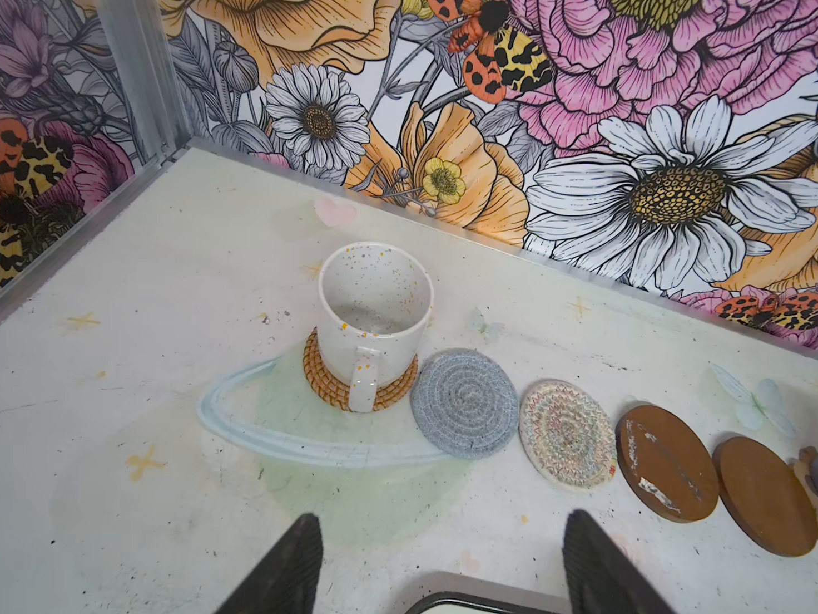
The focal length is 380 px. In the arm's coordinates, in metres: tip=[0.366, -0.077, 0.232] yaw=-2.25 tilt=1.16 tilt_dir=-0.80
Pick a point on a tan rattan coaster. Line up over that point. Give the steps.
Tan rattan coaster: at (323, 382)
Going straight down, the gripper lands at: (356, 609)
Offset right in the picture ≈ -0.051 m
Offset up in the picture ≈ 0.153 m
Picture right, in the arm's axes = (cos(yaw), sin(yaw)) = (cos(-2.25), sin(-2.25)) = (-0.628, -0.778)
Picture up, in the arm's axes = (-sin(yaw), cos(yaw)) = (0.778, -0.628)
Move = offset right × picture right + offset up × picture up = -0.051 × (-0.628, -0.778) + 0.153 × (0.778, -0.628) = (0.151, -0.056) m
Goal = tip + move = (0.366, -0.077) + (0.151, -0.056) = (0.517, -0.133) m
Length of the move = √(0.151² + (-0.056)²) = 0.161 m
Already lined up (within 0.02 m)? 0.161 ≥ 0.02, so no
